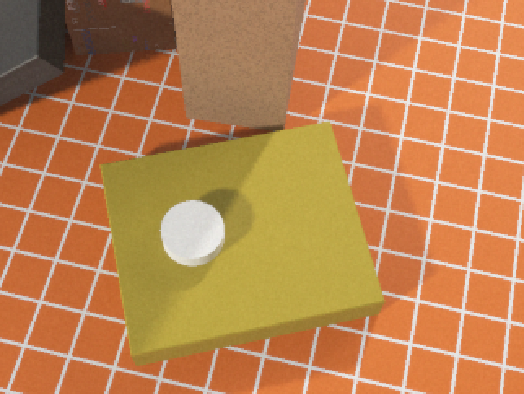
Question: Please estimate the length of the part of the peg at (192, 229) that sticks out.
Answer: About 0.8 centimeters.

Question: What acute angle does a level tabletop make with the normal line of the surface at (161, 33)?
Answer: About 0°.

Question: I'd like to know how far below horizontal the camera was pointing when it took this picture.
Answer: About 64°.

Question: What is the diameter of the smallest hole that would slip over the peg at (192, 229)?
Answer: About 2.3 centimeters.

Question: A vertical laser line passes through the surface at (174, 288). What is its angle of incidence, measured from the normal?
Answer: About 0°.

